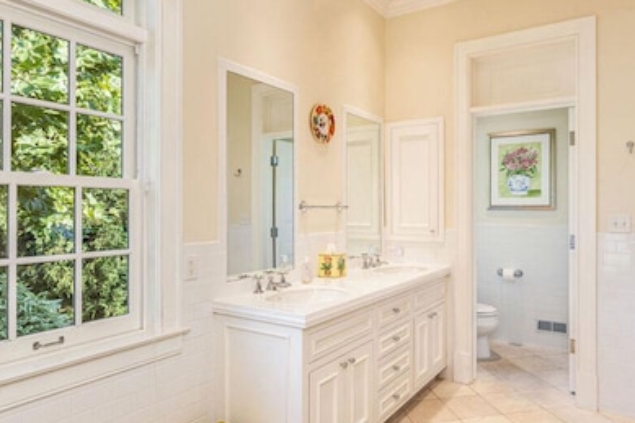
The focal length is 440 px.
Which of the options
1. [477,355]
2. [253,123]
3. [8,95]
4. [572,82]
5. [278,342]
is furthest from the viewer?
[477,355]

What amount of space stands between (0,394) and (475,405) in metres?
2.54

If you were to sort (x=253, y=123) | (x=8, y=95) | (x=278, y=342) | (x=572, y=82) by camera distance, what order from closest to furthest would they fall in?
1. (x=8, y=95)
2. (x=278, y=342)
3. (x=253, y=123)
4. (x=572, y=82)

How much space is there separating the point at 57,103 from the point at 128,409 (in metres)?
1.19

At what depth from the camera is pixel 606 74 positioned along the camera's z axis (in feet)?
8.69

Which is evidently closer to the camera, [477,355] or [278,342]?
[278,342]

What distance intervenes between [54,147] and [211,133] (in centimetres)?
64

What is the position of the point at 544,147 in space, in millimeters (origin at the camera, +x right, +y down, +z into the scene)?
(2068, -576, 3817)

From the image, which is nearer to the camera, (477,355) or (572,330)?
(572,330)

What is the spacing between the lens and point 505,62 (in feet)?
10.4

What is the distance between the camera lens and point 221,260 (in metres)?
2.15

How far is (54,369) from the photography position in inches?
62.6

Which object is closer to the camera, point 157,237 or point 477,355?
point 157,237

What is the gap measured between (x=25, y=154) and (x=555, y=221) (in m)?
3.84

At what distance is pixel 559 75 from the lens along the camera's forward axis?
2.94 metres

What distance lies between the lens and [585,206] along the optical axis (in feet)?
8.86

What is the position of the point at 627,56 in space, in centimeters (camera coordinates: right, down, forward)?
(194, -97, 258)

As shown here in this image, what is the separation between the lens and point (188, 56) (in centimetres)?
203

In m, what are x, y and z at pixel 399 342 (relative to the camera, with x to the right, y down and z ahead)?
(0.49, 0.76, 2.52)

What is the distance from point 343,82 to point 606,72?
5.59 feet

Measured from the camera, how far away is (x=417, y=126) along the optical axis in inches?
133

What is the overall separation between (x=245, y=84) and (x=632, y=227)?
8.03 feet

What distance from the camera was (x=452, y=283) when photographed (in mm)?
3206
